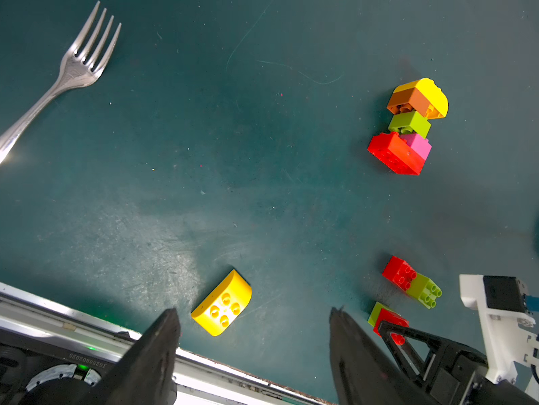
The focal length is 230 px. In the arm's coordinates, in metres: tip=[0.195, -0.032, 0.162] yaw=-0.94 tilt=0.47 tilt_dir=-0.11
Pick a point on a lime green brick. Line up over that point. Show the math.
Lime green brick: pixel (424, 290)
Going straight down, the gripper lands at: (209, 229)
Offset right in the image ≈ 0.274 m
Offset up in the image ≈ -0.093 m
Image right, in the arm's axes = (cos(yaw), sin(yaw)) = (cos(-0.94), sin(-0.94)) = (0.590, -0.808)
Image up, in the arm's axes = (-sin(yaw), cos(yaw)) = (0.808, 0.590)
Move = offset right × image right + offset up × image up = 0.274 × (0.590, -0.808) + (-0.093) × (0.808, 0.590) = (0.087, -0.276) m
New position = tip + move = (0.195, -0.032) + (0.087, -0.276) = (0.282, -0.308) m
Distance to move = √(0.087² + (-0.276)²) = 0.289 m
Lined up before the move (within 0.02 m)? 0.289 ≥ 0.02, so no
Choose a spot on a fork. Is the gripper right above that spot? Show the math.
Fork: pixel (81, 72)
Going straight down, the gripper lands at: (209, 229)
Offset right in the image ≈ -0.101 m
Offset up in the image ≈ 0.135 m
Image right, in the arm's axes = (cos(yaw), sin(yaw)) = (cos(-0.94), sin(-0.94)) = (0.590, -0.808)
Image up, in the arm's axes = (-sin(yaw), cos(yaw)) = (0.808, 0.590)
Move = offset right × image right + offset up × image up = -0.101 × (0.590, -0.808) + 0.135 × (0.808, 0.590) = (0.049, 0.161) m
New position = tip + move = (0.195, -0.032) + (0.049, 0.161) = (0.244, 0.129) m
Distance to move = √(0.049² + 0.161²) = 0.168 m
Lined up (within 0.02 m)? 0.168 ≥ 0.02, so no
